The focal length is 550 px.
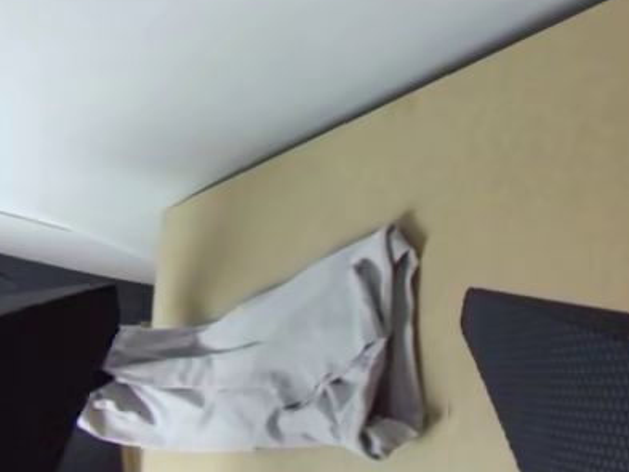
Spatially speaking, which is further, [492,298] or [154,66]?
[154,66]

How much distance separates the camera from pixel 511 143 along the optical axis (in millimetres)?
438

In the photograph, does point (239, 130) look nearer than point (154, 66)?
No

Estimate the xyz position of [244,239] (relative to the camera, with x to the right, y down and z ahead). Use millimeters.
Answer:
(-96, 5, 752)

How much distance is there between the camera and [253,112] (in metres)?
0.667

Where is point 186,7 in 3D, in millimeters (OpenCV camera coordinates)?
(-118, -210, 467)

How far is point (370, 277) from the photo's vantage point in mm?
519

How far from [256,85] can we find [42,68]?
25.6cm

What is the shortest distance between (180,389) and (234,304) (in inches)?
6.35

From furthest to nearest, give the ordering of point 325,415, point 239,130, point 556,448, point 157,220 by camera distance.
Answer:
point 157,220, point 239,130, point 325,415, point 556,448

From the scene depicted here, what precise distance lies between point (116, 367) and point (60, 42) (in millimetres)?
483

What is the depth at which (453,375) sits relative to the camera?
44.3 centimetres

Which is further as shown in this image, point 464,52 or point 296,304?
point 296,304

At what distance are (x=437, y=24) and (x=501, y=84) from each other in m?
0.086

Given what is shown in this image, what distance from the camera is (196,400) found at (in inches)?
29.73

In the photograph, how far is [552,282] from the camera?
15.22 inches

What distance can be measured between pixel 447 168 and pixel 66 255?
54.52 inches

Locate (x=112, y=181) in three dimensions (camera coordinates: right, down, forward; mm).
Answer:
(-354, -90, 920)

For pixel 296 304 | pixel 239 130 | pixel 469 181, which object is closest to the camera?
pixel 469 181

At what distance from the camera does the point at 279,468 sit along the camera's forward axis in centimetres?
60.0

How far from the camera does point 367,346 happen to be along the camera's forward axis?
0.507 m

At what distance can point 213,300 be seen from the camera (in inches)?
31.11

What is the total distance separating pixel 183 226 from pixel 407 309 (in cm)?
53.7
